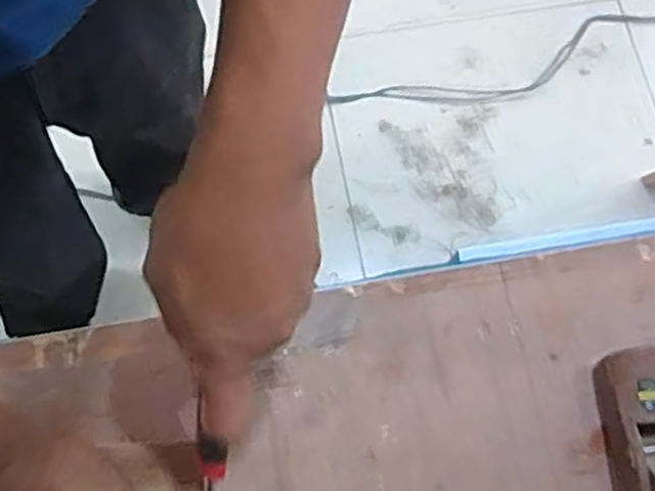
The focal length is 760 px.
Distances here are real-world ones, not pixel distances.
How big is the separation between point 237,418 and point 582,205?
1176 millimetres

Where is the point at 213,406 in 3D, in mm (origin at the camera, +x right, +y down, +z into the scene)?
(-54, 76, 360)

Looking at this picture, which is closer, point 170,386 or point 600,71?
point 170,386

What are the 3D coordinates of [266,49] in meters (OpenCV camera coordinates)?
(-0.025, -0.081, 0.311)

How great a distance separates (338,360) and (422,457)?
0.250ft

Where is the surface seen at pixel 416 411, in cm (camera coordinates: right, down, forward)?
(5.3, 10.1, 47.2)

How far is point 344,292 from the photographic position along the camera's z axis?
494mm

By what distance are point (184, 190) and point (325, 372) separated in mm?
194

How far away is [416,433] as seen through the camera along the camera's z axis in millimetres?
469

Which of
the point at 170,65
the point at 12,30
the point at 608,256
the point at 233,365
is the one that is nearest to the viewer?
the point at 233,365

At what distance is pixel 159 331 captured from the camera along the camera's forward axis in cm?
48.4

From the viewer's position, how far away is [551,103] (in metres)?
1.467

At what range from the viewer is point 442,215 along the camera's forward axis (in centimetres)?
138.7

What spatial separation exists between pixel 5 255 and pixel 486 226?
0.861 m

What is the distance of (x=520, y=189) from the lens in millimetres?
1411

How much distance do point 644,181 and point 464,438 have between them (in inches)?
43.22

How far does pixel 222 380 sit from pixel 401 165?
3.616 feet

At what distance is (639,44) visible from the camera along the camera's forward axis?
1533 millimetres

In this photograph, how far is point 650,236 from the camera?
51.5 cm

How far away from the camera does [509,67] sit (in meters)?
1.487

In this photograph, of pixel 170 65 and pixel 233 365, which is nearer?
pixel 233 365

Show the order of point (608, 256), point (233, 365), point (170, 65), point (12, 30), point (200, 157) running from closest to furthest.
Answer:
point (200, 157), point (233, 365), point (12, 30), point (608, 256), point (170, 65)

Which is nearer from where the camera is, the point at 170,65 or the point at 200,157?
the point at 200,157
